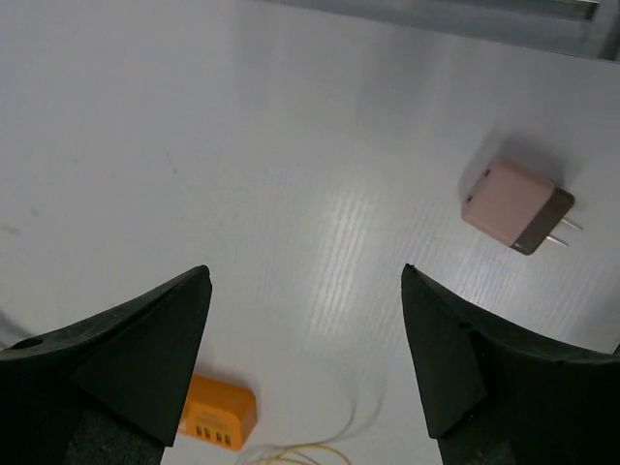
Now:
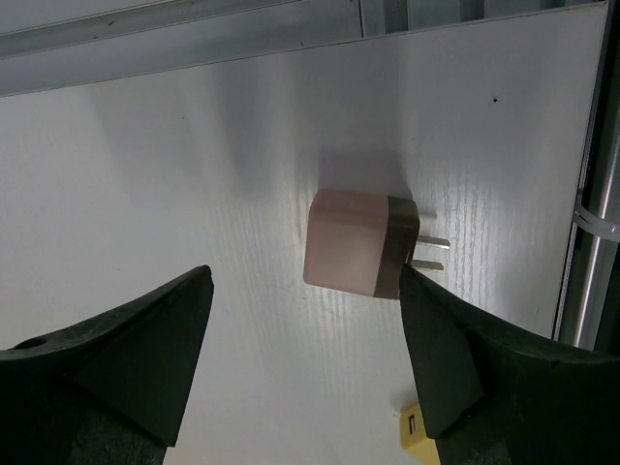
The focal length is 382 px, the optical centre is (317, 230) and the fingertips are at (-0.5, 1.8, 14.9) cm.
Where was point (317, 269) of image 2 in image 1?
[477, 212]
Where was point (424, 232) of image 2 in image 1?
[568, 216]
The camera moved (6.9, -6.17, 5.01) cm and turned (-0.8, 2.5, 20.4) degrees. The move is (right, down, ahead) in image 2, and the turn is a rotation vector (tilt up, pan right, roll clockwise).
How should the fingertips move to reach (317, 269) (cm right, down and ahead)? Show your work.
In image 1: (477, 212)
Lens distortion: small
Corrected for the turn = (477, 212) rotated by (0.8, -2.5, -20.4) degrees = (441, 156)
Parallax in x = 441 - 317 = 124 px
Pixels from centre = 441 - 317 = 124 px
Depth = (focal length × move right - pixels from centre × move ahead) / parallax = (382 × 6.9 - 124 × 5.01) / 124 = (2635.8 - 621.24) / 124 = 2014.56 / 124 = 16.2 cm
Right of the camera = (x - centre x) × depth / focal length = (317 - 317) × 16.2 / 382 = 0.0 cm
Down from the camera = (y - centre y) × depth / focal length = (269 - 230) × 16.2 / 382 = 1.7 cm
From the fingertips = (right, down, depth) - fingertips = (0.0, 1.7, 16.2) - (-0.5, 1.8, 14.9) = (0.5, -0.1, 1.3) cm
If I closed now, would that point be between the fingertips? maybe
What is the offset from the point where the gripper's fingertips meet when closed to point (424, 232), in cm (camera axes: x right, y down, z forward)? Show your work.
In image 1: (568, 216)
Lens distortion: small
Corrected for the turn = (568, 216) rotated by (0.8, -2.5, -20.4) degrees = (525, 130)
Parallax in y = 130 - 232 = -102 px
Pixels from centre = 130 - 230 = -100 px
Depth = (focal length × move down - pixels from centre × move ahead) / parallax = (382 × (-6.17) - (-100) × 5.01) / (-102) = (-2356.94 - (-501)) / (-102) = -1855.94 / (-102) = 18.2 cm
Right of the camera = (x - centre x) × depth / focal length = (424 - 317) × 18.2 / 382 = 5.1 cm
Down from the camera = (y - centre y) × depth / focal length = (232 - 230) × 18.2 / 382 = 0.1 cm
From the fingertips = (right, down, depth) - fingertips = (5.1, 0.1, 18.2) - (-0.5, 1.8, 14.9) = (5.6, -1.7, 3.3) cm
If I closed now, would that point be between the fingertips? no
